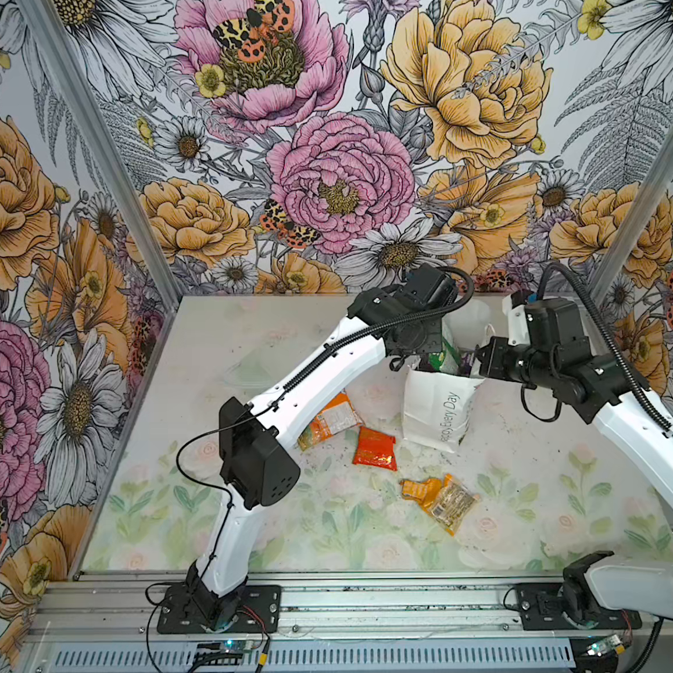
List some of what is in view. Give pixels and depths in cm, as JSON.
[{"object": "small red snack packet", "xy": [372, 448], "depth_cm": 92.3}, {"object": "small clear cracker packet", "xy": [453, 503], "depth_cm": 85.7}, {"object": "white slotted cable duct", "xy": [619, 655], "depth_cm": 71.5}, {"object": "aluminium frame rail", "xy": [312, 604], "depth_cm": 76.6}]
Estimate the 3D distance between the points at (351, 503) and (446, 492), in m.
0.19
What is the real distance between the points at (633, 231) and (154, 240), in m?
1.18
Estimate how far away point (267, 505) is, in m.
0.55
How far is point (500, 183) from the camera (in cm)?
101.4
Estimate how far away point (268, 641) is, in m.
0.72
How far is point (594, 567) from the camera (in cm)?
65.5
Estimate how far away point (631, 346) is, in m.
1.12
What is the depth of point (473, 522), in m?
0.85
